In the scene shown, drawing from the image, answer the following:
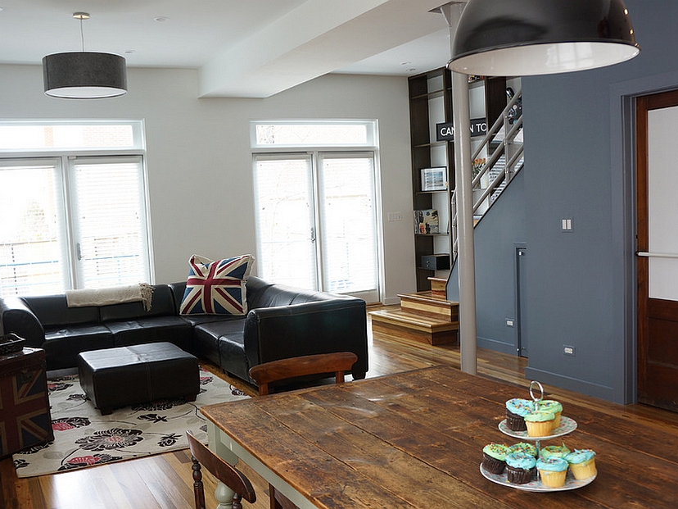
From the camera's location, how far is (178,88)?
813cm

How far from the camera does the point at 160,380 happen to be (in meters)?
5.03

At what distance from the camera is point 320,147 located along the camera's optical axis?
30.0 feet

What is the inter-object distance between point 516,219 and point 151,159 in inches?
164

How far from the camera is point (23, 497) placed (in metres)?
3.59

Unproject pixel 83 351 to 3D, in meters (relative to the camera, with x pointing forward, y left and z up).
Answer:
(6.16, 2.21, -0.84)

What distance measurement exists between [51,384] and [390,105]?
18.2ft

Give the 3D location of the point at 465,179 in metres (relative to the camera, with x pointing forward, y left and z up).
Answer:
(5.04, -0.90, 0.53)

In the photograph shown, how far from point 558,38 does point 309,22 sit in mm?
4239

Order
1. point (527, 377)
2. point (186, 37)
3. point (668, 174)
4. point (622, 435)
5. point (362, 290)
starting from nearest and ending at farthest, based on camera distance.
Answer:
point (622, 435) → point (668, 174) → point (527, 377) → point (186, 37) → point (362, 290)

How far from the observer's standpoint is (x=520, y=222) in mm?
6196

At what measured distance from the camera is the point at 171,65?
7880mm

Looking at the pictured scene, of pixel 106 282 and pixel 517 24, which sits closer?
pixel 517 24

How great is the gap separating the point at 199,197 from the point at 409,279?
308cm

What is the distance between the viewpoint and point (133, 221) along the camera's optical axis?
26.6 feet

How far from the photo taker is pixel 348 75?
360 inches

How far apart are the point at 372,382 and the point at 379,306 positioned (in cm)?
665

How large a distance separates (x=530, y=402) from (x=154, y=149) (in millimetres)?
6804

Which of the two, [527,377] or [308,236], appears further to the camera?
[308,236]

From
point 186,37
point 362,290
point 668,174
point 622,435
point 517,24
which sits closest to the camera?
point 517,24

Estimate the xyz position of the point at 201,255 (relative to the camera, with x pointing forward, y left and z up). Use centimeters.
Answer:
(837, 161, -1)

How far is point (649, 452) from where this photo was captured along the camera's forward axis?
1912 millimetres
